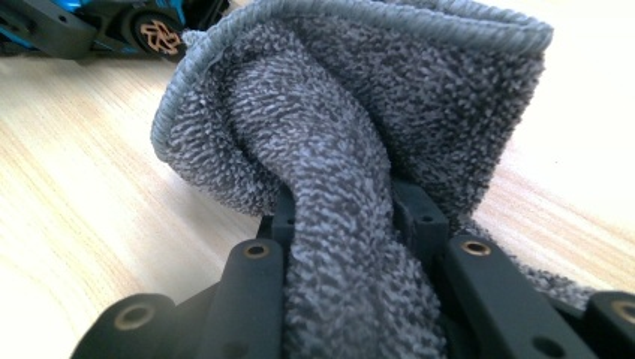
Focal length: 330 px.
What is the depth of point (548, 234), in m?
0.115
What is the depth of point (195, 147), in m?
0.083
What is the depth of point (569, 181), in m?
0.126
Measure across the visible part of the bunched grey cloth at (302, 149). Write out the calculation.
Real span: about 8.7 cm
Endpoints: (161, 101), (474, 209)
Apparent span = sqrt((474 - 161)^2 + (209 - 101)^2) = 331 px
